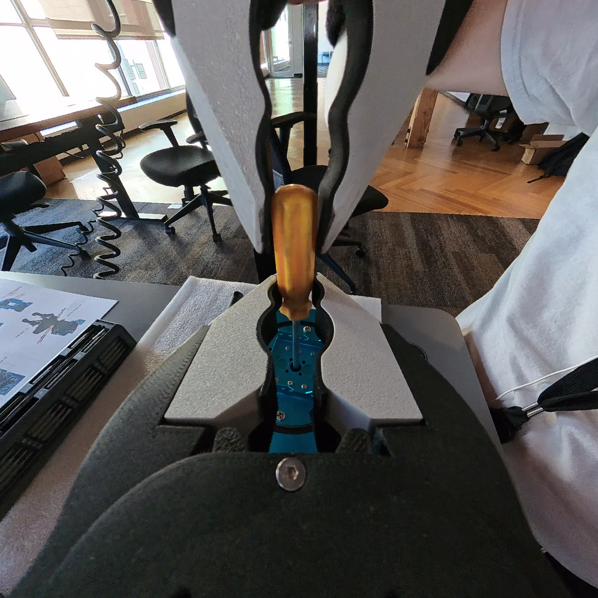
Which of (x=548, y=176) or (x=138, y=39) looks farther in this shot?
(x=138, y=39)

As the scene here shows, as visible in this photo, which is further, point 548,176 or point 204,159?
point 548,176

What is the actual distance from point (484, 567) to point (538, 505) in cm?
28.9

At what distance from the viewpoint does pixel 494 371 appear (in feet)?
0.834

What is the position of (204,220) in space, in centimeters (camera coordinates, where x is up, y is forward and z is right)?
(61.2, 196.1, -73.9)

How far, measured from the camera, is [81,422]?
0.777ft

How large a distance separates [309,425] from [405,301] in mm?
1252

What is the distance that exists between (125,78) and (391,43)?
19.396 ft

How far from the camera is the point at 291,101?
3403 mm

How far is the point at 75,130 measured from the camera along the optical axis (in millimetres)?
1255

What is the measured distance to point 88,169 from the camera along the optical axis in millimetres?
2906

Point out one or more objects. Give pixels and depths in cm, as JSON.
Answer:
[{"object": "printed instruction sheet", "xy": [39, 323], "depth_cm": 32.7}, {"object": "white shirt", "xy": [533, 291], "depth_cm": 23.6}, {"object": "black bit case", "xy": [48, 388], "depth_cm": 22.4}, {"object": "screwdriver", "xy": [293, 226], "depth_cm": 9.5}]

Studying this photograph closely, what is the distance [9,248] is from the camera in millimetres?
1439

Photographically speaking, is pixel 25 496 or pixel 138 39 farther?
pixel 138 39

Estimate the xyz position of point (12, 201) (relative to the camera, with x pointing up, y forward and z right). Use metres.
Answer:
(0.510, 1.306, -1.490)

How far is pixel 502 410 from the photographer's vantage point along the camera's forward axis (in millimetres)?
234

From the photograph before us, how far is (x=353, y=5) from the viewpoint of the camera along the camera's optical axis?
0.224ft

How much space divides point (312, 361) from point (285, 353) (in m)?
0.022
